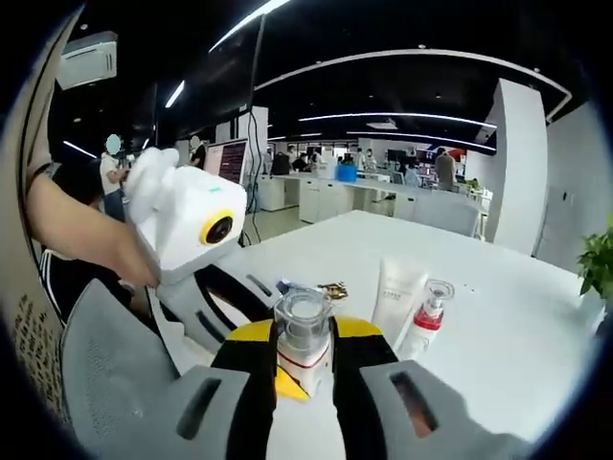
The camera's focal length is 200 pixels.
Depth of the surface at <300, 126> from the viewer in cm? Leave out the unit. 489
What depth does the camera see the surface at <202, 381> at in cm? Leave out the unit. 5
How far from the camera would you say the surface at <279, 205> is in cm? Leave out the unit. 381
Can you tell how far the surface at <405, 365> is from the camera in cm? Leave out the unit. 5
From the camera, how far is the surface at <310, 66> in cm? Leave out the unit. 234
